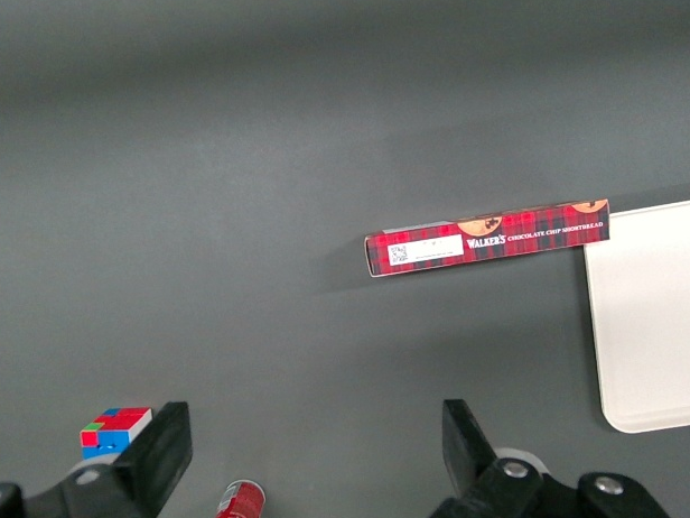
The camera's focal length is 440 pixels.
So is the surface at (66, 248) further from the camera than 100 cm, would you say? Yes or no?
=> no
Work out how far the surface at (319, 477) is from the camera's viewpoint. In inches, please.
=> Roughly 21.2 in from the viewpoint.
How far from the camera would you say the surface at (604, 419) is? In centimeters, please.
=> The camera is 52.2 cm from the surface at (604, 419).
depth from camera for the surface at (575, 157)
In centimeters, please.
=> The camera is 49.5 cm from the surface at (575, 157).
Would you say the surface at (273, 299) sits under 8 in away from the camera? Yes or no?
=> no
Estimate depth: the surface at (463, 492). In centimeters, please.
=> The camera is 10.9 cm from the surface at (463, 492).
